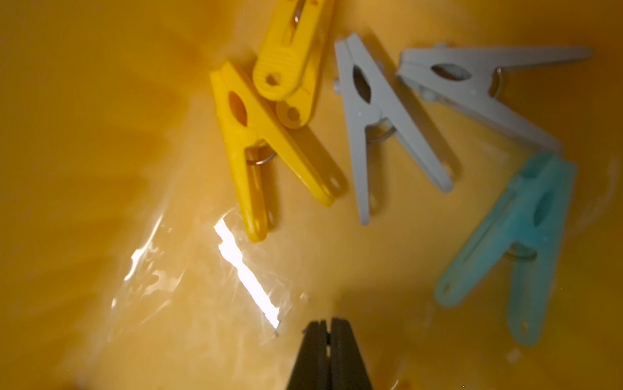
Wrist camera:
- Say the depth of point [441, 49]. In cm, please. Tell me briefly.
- Depth: 8.7 cm.
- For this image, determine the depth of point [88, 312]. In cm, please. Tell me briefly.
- Somewhere near 12.1 cm.
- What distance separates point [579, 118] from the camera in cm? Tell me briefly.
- 9.0 cm, roughly.
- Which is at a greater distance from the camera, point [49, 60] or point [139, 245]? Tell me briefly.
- Point [139, 245] sits farther back.
